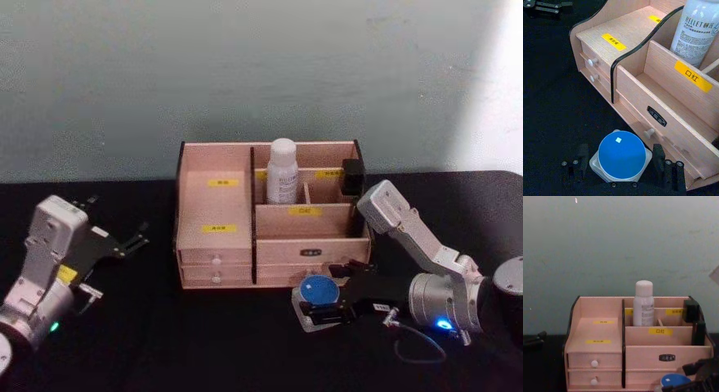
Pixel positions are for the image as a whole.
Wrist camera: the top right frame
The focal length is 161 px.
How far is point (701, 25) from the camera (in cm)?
16.6
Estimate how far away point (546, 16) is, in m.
0.269
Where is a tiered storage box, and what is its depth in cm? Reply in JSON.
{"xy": [679, 110], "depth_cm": 22.1}
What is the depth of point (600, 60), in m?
0.243
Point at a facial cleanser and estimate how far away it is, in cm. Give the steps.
Location: (699, 28)
Opposite edges: (680, 16), (715, 35)
Size in the image = √((715 − 680)² + (35 − 16)²) = 40 px
Actual size ≈ 4.4 cm
Depth = focal length × actual size / size in the image = 161 × 4.4 / 40 = 17.7 cm
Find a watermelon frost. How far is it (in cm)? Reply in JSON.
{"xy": [621, 154], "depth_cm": 17.7}
